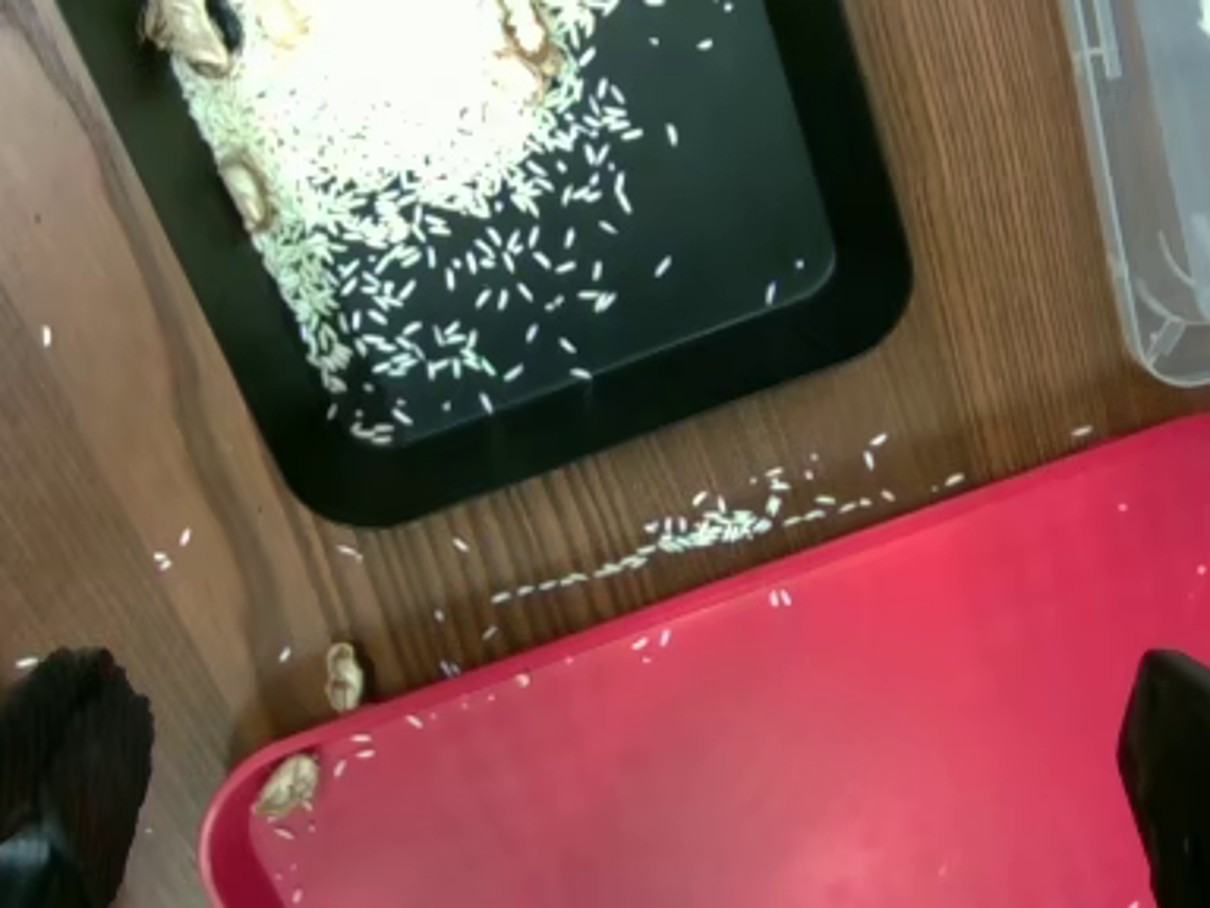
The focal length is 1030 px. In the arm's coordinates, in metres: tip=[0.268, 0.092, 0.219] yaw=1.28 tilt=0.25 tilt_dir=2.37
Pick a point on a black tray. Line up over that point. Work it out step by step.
Black tray: at (764, 200)
Where the gripper would land: (546, 278)
Offset right in the image ≈ 0.067 m
Offset up in the image ≈ 0.023 m
Image right, in the arm's axes = (cos(yaw), sin(yaw)) = (cos(1.28), sin(1.28)) = (0.287, 0.958)
Image up, in the arm's axes = (-sin(yaw), cos(yaw)) = (-0.958, 0.287)
Move = offset right * image right + offset up * image up = 0.067 * (0.287, 0.958) + 0.023 * (-0.958, 0.287) = (-0.003, 0.071) m
Target = tip + move = (0.268, 0.092) + (-0.003, 0.071) = (0.265, 0.163) m
Length of the move = sqrt((-0.003)^2 + 0.071^2) = 0.071 m
Lined up before the move (within 0.02 m)? 0.071 >= 0.02, so no
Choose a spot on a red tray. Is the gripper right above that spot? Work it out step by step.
Red tray: at (817, 736)
Where the gripper would land: (546, 278)
Offset right in the image ≈ 0.097 m
Offset up in the image ≈ -0.171 m
Image right, in the arm's axes = (cos(yaw), sin(yaw)) = (cos(1.28), sin(1.28)) = (0.287, 0.958)
Image up, in the arm's axes = (-sin(yaw), cos(yaw)) = (-0.958, 0.287)
Move = offset right * image right + offset up * image up = 0.097 * (0.287, 0.958) + (-0.171) * (-0.958, 0.287) = (0.192, 0.044) m
Target = tip + move = (0.268, 0.092) + (0.192, 0.044) = (0.460, 0.136) m
Length of the move = sqrt(0.192^2 + 0.044^2) = 0.197 m
Lined up (within 0.02 m)? 0.197 >= 0.02, so no
